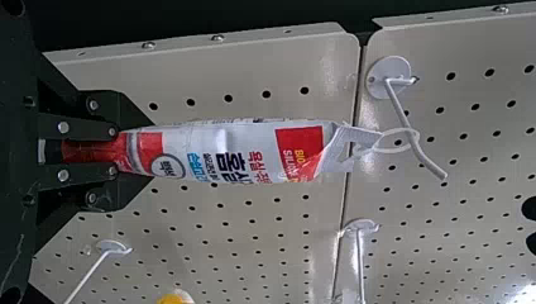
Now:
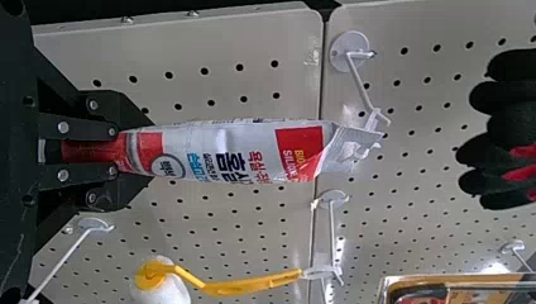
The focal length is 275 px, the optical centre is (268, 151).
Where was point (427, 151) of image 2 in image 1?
[470, 181]
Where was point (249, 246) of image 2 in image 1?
[269, 271]
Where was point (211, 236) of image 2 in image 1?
[230, 260]
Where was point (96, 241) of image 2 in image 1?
[114, 262]
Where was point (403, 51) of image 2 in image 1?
[450, 76]
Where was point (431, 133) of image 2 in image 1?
[476, 163]
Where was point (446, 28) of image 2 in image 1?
[503, 51]
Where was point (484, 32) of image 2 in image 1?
out of view
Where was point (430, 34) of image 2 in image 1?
[483, 60]
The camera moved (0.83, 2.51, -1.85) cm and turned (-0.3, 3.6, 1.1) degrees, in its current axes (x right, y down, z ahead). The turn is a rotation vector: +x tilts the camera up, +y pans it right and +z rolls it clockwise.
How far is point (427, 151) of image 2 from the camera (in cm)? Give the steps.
In image 1: (470, 181)
Lens distortion: small
Without the rotation = (470, 181) rotated by (0.3, -3.6, -1.1) degrees = (445, 175)
Disparity in y = 175 − 151 = 24 px
Pixels from centre = 175 − 151 = 24 px
Depth = (focal length × move down − pixels from centre × move ahead) / disparity = (275 × 2.51 − 24 × (-1.85)) / 24 = (690.25 − (-44.4)) / 24 = 734.65 / 24 = 30.6 cm
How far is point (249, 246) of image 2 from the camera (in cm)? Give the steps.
In image 1: (269, 271)
Lens distortion: small
Without the rotation = (269, 271) rotated by (0.3, -3.6, -1.1) degrees = (254, 270)
Disparity in y = 270 − 246 = 24 px
Pixels from centre = 270 − 151 = 119 px
Depth = (focal length × move down − pixels from centre × move ahead) / disparity = (275 × 2.51 − 119 × (-1.85)) / 24 = (690.25 − (-220.15)) / 24 = 910.4 / 24 = 37.9 cm
